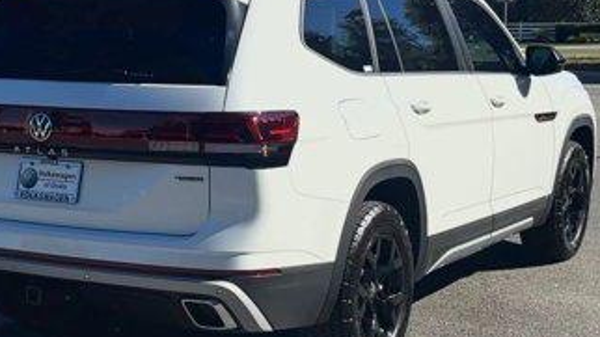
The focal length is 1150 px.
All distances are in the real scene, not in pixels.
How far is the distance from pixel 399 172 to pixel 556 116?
2222mm

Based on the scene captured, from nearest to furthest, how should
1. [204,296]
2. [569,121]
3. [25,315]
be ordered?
[204,296] → [25,315] → [569,121]

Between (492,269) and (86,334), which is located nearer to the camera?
(86,334)

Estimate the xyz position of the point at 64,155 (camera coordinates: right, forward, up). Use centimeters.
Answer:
(-91, 441, 5)

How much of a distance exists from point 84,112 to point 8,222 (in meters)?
0.59

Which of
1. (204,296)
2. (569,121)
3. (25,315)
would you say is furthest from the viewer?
(569,121)

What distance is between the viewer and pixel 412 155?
16.8 ft

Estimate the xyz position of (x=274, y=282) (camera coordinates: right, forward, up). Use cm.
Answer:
(-9, 428, -42)

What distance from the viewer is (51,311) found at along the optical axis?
182 inches

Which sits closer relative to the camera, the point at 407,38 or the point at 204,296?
the point at 204,296

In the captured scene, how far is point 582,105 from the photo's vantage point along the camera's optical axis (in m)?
7.41

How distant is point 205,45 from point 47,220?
3.03 feet

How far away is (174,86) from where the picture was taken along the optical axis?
4.27 metres

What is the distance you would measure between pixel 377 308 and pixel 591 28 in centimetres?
6050

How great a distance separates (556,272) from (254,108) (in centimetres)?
353

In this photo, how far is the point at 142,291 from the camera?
4249 millimetres

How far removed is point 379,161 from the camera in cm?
482

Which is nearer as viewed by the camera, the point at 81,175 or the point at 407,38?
the point at 81,175

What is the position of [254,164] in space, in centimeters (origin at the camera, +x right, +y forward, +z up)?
(-17, 418, 1)

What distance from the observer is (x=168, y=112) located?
419 cm

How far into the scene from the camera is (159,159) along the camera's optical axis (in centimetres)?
422

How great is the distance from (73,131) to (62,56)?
397 millimetres

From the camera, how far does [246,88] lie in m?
4.24
